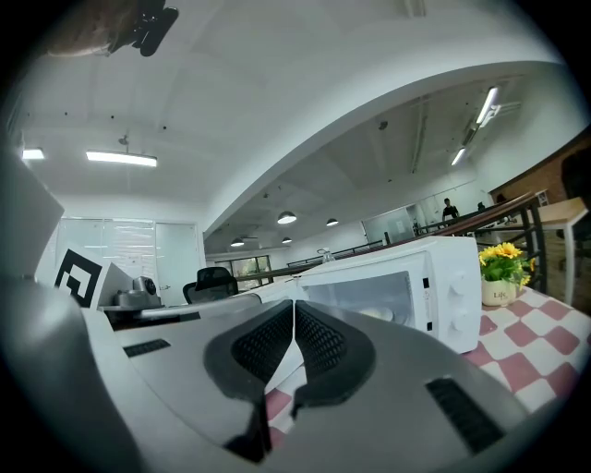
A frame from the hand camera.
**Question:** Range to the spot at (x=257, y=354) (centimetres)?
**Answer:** 6.7 centimetres.

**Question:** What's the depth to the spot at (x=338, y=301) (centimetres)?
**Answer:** 56.3 centimetres.

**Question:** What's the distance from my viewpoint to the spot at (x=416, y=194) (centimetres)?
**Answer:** 340.8 centimetres.

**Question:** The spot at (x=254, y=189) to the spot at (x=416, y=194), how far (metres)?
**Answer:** 4.538 metres.

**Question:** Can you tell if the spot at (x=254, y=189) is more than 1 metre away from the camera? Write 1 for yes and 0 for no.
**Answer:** 1

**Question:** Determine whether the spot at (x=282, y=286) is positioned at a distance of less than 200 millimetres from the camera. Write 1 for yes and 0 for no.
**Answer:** 0

